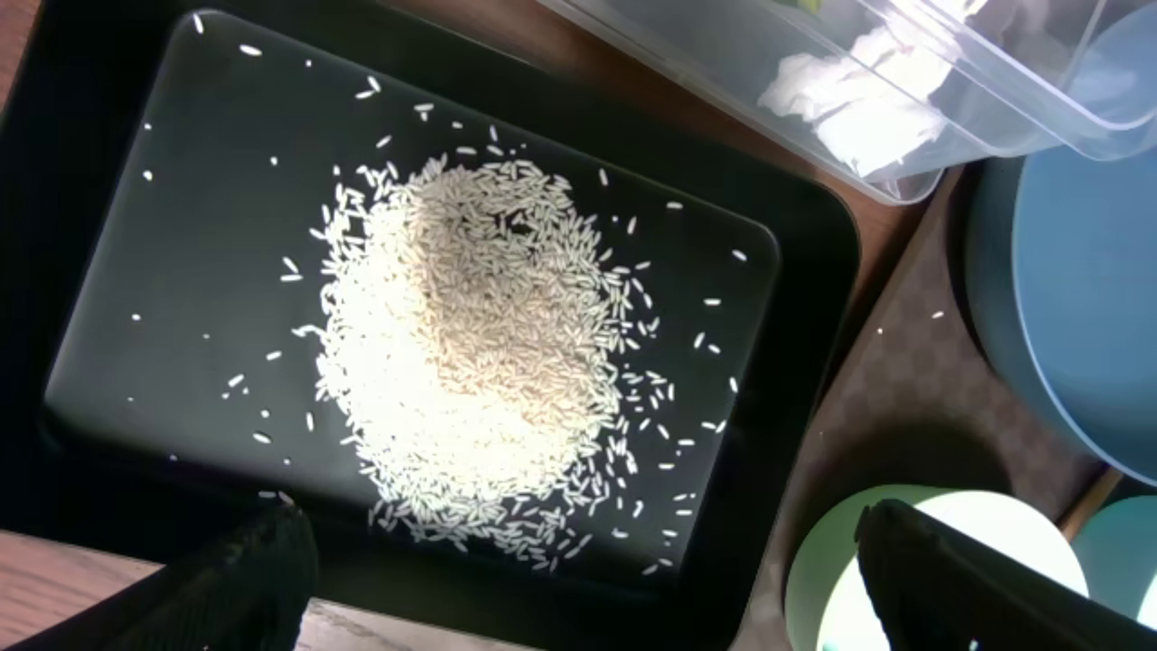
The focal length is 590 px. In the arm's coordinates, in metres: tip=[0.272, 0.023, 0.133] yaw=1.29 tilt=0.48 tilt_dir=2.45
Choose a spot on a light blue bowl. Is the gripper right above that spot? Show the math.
Light blue bowl: pixel (1062, 225)
Going straight down, the gripper lands at: (509, 405)
Gap right in the image ≈ 0.258 m
Gap up in the image ≈ 0.080 m
Image right, in the arm's axes = (cos(yaw), sin(yaw)) = (cos(1.29), sin(1.29)) = (0.277, 0.961)
Image up, in the arm's axes = (-sin(yaw), cos(yaw)) = (-0.961, 0.277)
Move = gap right × image right + gap up × image up = 0.258 × (0.277, 0.961) + 0.080 × (-0.961, 0.277) = (-0.005, 0.270) m
New position = tip + move = (0.272, 0.023) + (-0.005, 0.270) = (0.267, 0.293) m
Length of the move = √((-0.005)² + 0.270²) = 0.270 m
Lined up (within 0.02 m)? 0.270 ≥ 0.02, so no
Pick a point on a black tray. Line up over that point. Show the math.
Black tray: pixel (105, 498)
Going straight down, the gripper lands at: (509, 405)
Gap right in the image ≈ -0.139 m
Gap up in the image ≈ -0.029 m
Image right, in the arm's axes = (cos(yaw), sin(yaw)) = (cos(1.29), sin(1.29)) = (0.277, 0.961)
Image up, in the arm's axes = (-sin(yaw), cos(yaw)) = (-0.961, 0.277)
Move = gap right × image right + gap up × image up = -0.139 × (0.277, 0.961) + (-0.029) × (-0.961, 0.277) = (-0.011, -0.142) m
New position = tip + move = (0.272, 0.023) + (-0.011, -0.142) = (0.261, -0.119) m
Length of the move = √((-0.011)² + (-0.142)²) = 0.142 m
Lined up to begin with (within 0.02 m)? 0.142 ≥ 0.02, so no
